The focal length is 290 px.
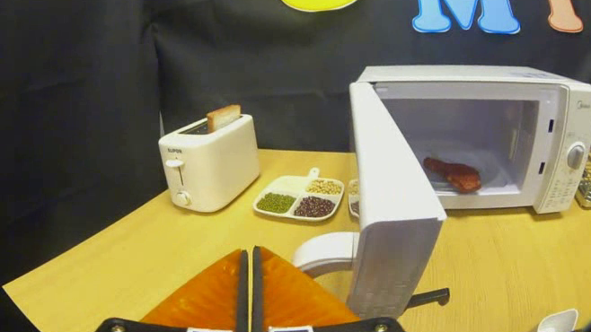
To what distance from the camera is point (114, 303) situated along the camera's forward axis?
0.290 metres

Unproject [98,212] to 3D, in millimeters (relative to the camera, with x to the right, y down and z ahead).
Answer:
(-564, 174, 711)

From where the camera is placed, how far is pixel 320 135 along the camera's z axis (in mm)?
848

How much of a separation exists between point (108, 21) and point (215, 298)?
0.909 metres

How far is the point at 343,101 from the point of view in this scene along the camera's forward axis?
31.46 inches

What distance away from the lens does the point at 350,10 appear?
2.290 feet

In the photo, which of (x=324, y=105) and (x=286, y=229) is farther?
(x=324, y=105)

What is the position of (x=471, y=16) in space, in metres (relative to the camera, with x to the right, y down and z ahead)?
(0.513, -0.444, 0.606)

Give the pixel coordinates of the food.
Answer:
(454, 173)

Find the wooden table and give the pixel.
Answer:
[505,275]

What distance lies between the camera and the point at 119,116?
0.743m

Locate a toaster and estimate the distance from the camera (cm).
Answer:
(208, 161), 48.1 cm

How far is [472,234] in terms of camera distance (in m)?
0.366

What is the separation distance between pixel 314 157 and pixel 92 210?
65.4 cm

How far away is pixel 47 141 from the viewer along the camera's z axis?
21.55 inches

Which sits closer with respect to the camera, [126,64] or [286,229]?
[286,229]

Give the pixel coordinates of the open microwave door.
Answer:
[388,204]

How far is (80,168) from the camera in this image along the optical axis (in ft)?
2.127

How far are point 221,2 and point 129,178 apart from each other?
2.286ft

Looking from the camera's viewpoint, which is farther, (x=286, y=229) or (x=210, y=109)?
(x=210, y=109)

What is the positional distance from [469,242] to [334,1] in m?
0.746
